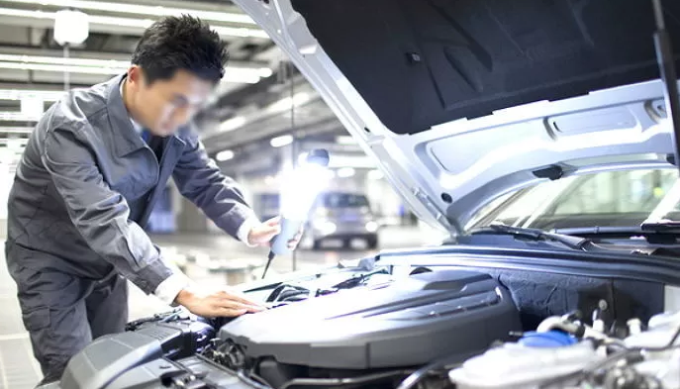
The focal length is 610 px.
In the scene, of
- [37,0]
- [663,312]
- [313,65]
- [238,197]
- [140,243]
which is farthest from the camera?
[37,0]

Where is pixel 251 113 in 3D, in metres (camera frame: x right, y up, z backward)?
(-1.02, 0.94, -7.06)

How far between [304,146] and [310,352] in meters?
8.06

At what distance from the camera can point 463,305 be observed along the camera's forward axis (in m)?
1.33

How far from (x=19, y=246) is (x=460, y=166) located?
1.46m

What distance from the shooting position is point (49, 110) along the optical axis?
1.82 meters

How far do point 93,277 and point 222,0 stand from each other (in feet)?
8.66

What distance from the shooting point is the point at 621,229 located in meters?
1.88

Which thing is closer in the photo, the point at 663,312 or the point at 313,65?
the point at 663,312

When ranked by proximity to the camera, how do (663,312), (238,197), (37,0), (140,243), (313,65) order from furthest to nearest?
(37,0) > (238,197) > (313,65) > (140,243) > (663,312)

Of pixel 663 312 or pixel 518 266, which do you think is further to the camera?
pixel 518 266

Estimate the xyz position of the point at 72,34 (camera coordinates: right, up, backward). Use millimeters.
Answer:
(-1722, 1033, -3922)

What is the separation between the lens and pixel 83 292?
6.46 ft

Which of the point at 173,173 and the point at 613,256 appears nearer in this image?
the point at 613,256

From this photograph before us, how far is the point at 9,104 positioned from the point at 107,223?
233 centimetres

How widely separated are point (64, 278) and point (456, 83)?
4.38 feet

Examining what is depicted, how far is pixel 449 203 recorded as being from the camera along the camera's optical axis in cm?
223

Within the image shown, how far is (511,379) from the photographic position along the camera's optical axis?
0.91 meters

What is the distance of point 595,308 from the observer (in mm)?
1355

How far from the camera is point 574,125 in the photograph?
5.48ft

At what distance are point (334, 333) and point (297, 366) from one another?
108mm

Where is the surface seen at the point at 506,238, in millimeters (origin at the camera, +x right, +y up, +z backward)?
(547, -143, -2005)

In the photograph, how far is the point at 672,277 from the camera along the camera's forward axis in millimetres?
1256
